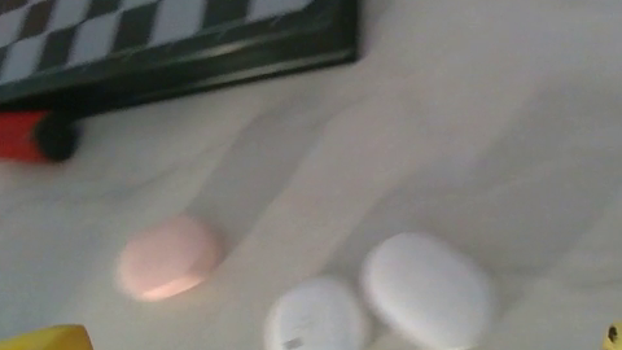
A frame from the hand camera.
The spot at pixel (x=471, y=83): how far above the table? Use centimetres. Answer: 0.0 cm
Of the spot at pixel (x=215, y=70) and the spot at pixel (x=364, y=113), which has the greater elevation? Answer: the spot at pixel (x=215, y=70)
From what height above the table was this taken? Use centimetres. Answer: 24.7 cm
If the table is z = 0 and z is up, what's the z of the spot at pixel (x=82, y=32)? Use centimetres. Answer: 4.1 cm
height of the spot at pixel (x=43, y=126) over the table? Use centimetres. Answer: 3.4 cm
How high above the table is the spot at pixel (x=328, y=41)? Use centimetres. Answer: 2.4 cm
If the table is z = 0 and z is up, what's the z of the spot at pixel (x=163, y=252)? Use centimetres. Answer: 2.6 cm
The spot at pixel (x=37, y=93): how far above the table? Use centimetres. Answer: 4.0 cm
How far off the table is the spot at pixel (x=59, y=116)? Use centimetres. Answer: 2.4 cm
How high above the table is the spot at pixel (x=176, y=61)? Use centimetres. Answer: 3.9 cm
